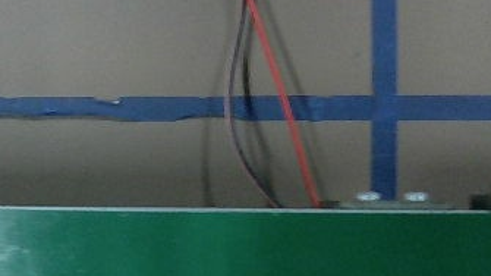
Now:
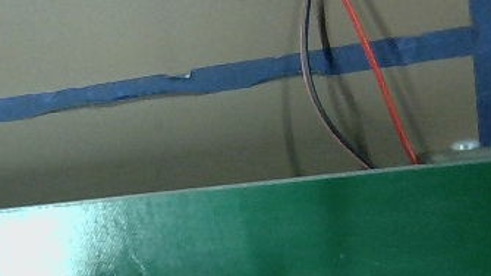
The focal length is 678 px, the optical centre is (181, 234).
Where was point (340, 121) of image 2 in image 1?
[254, 162]
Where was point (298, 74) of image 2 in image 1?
[220, 115]
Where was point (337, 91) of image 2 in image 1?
[253, 136]
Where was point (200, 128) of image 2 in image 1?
[122, 153]
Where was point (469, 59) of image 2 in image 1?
[367, 123]
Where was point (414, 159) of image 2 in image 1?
[316, 204]
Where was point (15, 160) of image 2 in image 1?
out of view
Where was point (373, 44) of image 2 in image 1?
[288, 98]
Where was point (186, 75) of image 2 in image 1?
[115, 101]
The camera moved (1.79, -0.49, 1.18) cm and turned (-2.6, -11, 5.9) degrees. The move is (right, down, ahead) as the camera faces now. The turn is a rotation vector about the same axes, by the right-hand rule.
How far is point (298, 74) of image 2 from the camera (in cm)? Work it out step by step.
In image 1: (220, 115)
Lens distortion: small
Without the rotation = (220, 115) rotated by (2.6, 11, -5.9) degrees = (340, 69)
Shift in x = 340 − 298 = 42 px
Pixels from centre = 340 − 181 = 159 px
Depth = (focal length × move right − pixels from centre × move ahead) ÷ shift = (678 × 1.79 − 159 × 1.18) ÷ 42 = (1213.62 − 187.62) ÷ 42 = 1026 ÷ 42 = 24.4 cm
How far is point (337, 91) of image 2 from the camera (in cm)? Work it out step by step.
In image 1: (253, 136)
Lens distortion: small
Without the rotation = (253, 136) rotated by (2.6, 11, -5.9) degrees = (377, 86)
Shift in x = 377 − 337 = 40 px
Pixels from centre = 377 − 181 = 196 px
Depth = (focal length × move right − pixels from centre × move ahead) ÷ shift = (678 × 1.79 − 196 × 1.18) ÷ 40 = (1213.62 − 231.28) ÷ 40 = 982.34 ÷ 40 = 24.6 cm
